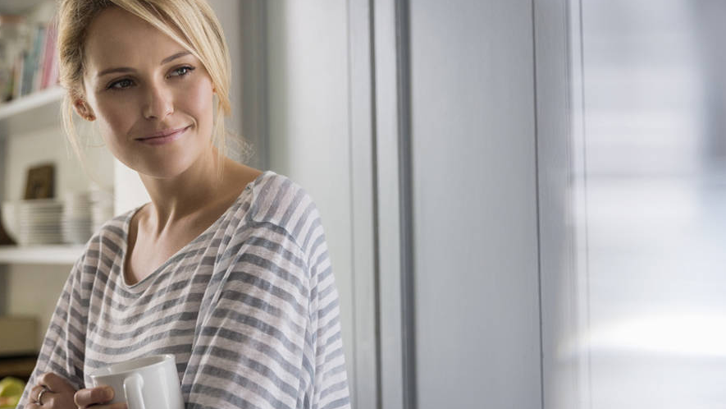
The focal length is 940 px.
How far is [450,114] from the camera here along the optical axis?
1322 mm

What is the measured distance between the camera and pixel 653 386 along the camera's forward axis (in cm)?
107

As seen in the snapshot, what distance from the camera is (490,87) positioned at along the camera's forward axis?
1266 millimetres

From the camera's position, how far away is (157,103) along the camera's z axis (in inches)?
38.1

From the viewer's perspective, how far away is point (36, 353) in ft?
9.09

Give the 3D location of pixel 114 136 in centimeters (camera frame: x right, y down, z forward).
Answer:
(-27, -7, 100)

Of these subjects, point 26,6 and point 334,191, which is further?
point 26,6

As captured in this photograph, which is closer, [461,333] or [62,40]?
[62,40]

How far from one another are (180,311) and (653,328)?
0.53m

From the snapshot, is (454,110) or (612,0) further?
(454,110)

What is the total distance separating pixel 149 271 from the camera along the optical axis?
1045 millimetres

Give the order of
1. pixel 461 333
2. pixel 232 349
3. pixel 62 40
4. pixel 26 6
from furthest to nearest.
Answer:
1. pixel 26 6
2. pixel 461 333
3. pixel 62 40
4. pixel 232 349

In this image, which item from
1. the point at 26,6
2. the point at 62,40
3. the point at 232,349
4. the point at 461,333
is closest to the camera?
the point at 232,349

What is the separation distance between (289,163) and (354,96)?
0.69 feet

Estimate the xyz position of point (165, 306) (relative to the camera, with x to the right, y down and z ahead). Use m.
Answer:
(-0.21, 0.11, 0.97)

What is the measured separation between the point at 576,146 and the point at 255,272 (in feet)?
1.55

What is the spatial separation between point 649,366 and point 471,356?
28cm

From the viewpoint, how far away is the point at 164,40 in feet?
3.20

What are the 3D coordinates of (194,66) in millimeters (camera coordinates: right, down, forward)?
(-181, -148, 999)

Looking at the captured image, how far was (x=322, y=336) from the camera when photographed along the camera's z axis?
3.07 ft

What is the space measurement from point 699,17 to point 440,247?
1.56ft

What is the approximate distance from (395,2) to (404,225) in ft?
1.08

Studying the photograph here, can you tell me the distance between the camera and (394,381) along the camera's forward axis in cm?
139
